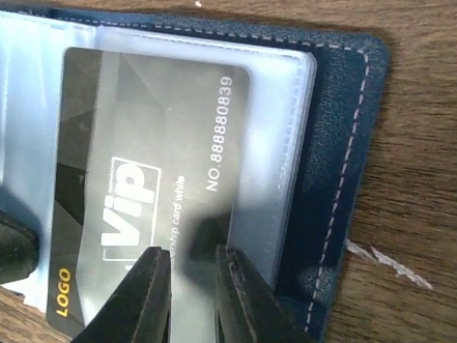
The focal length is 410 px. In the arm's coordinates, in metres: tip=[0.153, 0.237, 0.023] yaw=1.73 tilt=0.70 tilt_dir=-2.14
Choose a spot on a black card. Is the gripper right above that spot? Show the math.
Black card: pixel (152, 125)
Going straight down, the gripper lands at: (198, 269)
Offset right in the picture ~ -0.012 m
Offset up in the picture ~ 0.035 m
Picture right, in the arm's axes = (cos(yaw), sin(yaw)) = (cos(1.73), sin(1.73)) = (-0.159, 0.987)
Picture up, in the arm's axes = (-sin(yaw), cos(yaw)) = (-0.987, -0.159)
Move = offset right * picture right + offset up * picture up = -0.012 * (-0.159, 0.987) + 0.035 * (-0.987, -0.159) = (-0.033, -0.017) m
New position = tip + move = (0.153, 0.237) + (-0.033, -0.017) = (0.120, 0.220) m
Distance to move = sqrt((-0.033)**2 + (-0.017)**2) = 0.037 m
Lined up (within 0.02 m)? 0.037 >= 0.02, so no
